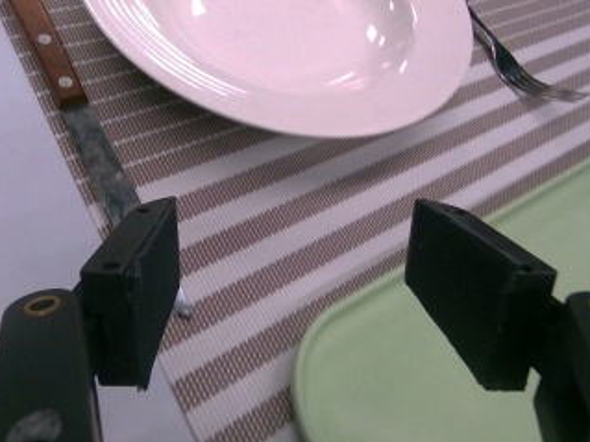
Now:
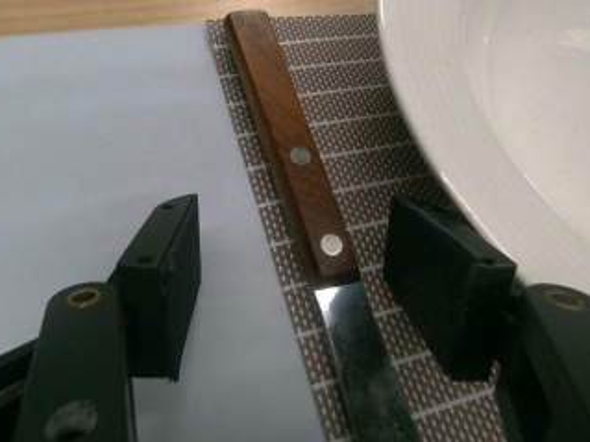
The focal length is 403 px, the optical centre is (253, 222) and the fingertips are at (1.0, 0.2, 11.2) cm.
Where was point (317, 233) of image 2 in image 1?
[56, 76]
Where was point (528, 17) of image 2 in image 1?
out of view
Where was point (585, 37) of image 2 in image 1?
out of view
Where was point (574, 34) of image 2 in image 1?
out of view
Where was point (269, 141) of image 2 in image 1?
[26, 36]
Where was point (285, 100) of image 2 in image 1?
[31, 8]
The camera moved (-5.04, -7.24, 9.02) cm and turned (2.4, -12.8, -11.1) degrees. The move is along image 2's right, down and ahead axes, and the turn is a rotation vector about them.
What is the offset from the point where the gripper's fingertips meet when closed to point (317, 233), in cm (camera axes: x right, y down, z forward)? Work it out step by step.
In image 1: (56, 76)
Lens distortion: small
Without the rotation = (56, 76) rotated by (-2.4, 12.8, 11.1) degrees = (186, 80)
Parallax in y = 80 - 233 = -153 px
Pixels from centre = 80 - 222 = -142 px
Depth = (focal length · move down - pixels from centre · move ahead) / parallax = (403 · (-7.24) - (-142) · 9.02) / (-153) = (-2917.72 - (-1280.84)) / (-153) = -1636.88 / (-153) = 10.7 cm
Right of the camera = (x - centre x) · depth / focal length = (317 - 253) · 10.7 / 403 = 1.7 cm
Down from the camera = (y - centre y) · depth / focal length = (233 - 222) · 10.7 / 403 = 0.3 cm
Offset = (right, down, depth) - fingertips = (1.7, 0.3, 10.7) - (1.0, 0.2, 11.2) = (0.7, 0.1, -0.5) cm
Is that point where the fingertips would close? yes
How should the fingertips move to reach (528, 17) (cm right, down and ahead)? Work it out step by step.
In image 1: out of view, so can't triangulate
Depth by eye ≈ 14.9 cm
Right of the camera ≈ 10.3 cm
Down from the camera ≈ -7.7 cm
Offset = (right, down, depth) - fingertips = (10.3, -7.7, 14.9) - (1.0, 0.2, 11.2) = (9.3, -7.9, 3.7) cm
Is that point where the fingertips would close? no
